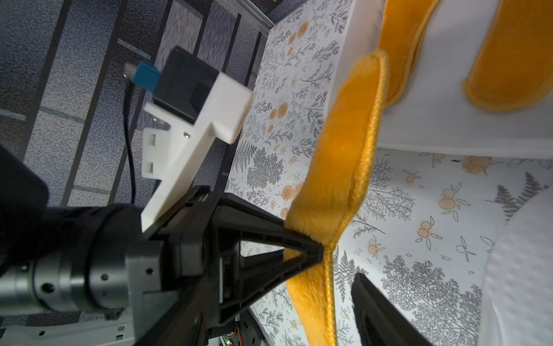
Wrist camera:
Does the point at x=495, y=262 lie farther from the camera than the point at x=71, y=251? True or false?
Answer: true
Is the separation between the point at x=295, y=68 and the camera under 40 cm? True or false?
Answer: false
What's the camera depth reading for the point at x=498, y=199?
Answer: 17.4 cm
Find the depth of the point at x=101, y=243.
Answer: 10.9 cm
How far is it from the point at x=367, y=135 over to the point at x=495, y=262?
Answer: 17.0 cm
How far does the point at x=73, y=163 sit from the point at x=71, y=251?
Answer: 53.4 cm
